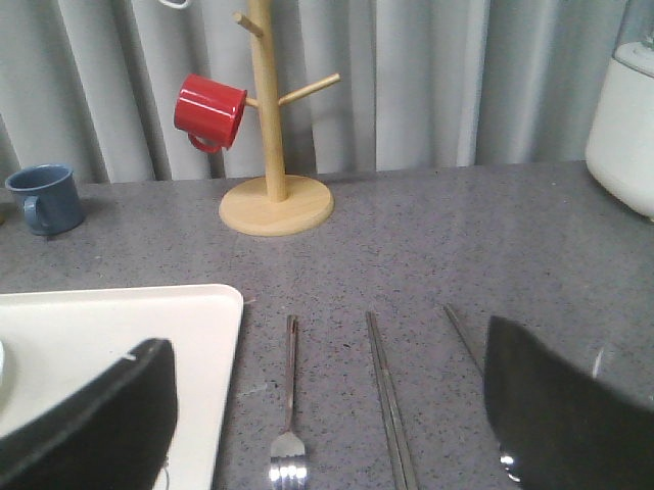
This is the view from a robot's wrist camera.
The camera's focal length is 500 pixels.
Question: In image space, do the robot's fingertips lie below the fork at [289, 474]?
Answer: No.

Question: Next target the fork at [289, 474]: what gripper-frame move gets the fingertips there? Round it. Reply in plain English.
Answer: To touch the fork at [289, 474], the robot must shift its gripper 3 cm to the left, 20 cm down and 17 cm forward.

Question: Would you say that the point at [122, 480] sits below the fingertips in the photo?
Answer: Yes.

